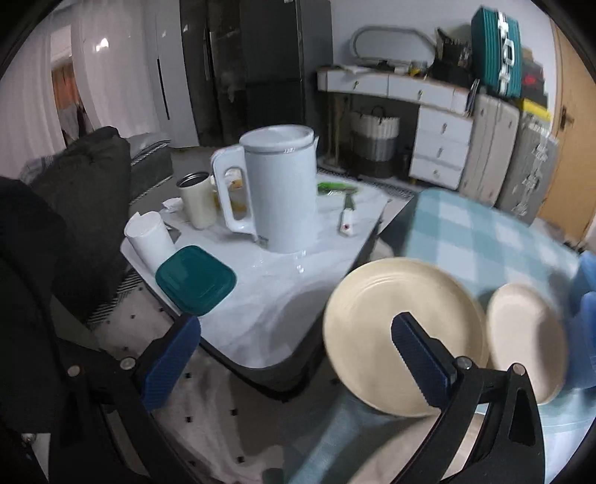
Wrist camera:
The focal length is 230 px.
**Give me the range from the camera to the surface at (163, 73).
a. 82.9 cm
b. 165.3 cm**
b.

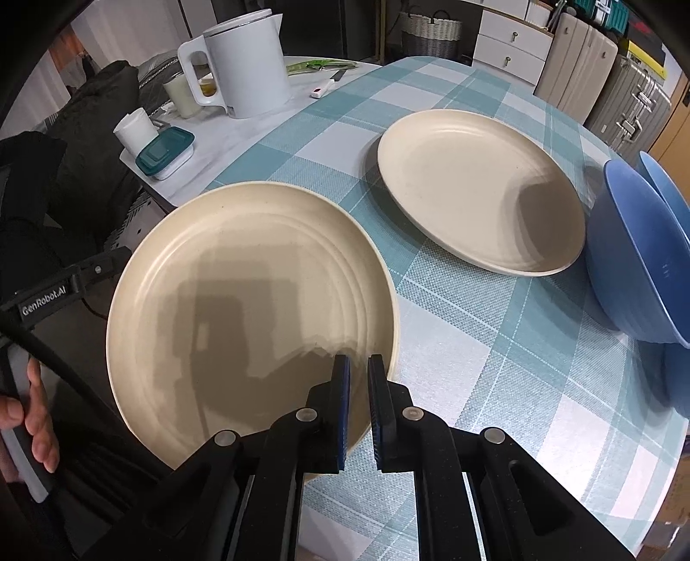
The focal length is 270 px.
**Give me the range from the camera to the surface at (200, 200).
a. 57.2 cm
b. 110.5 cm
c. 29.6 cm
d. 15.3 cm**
d.

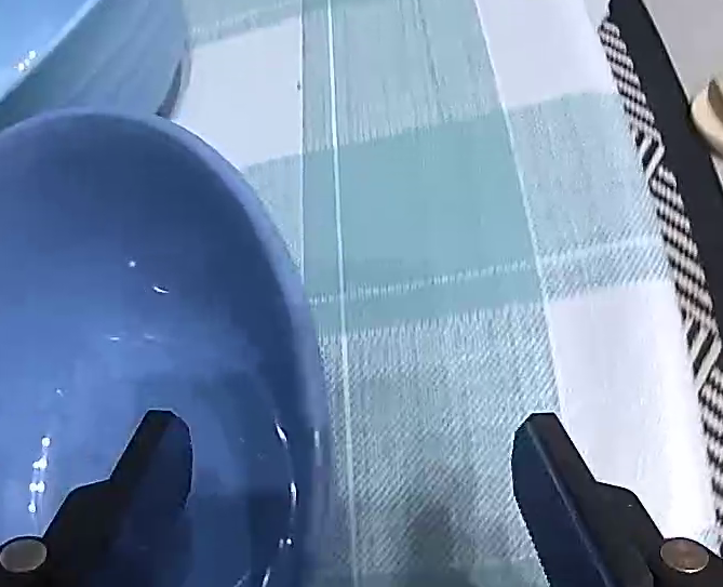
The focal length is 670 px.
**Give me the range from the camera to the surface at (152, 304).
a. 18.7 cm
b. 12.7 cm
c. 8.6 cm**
a.

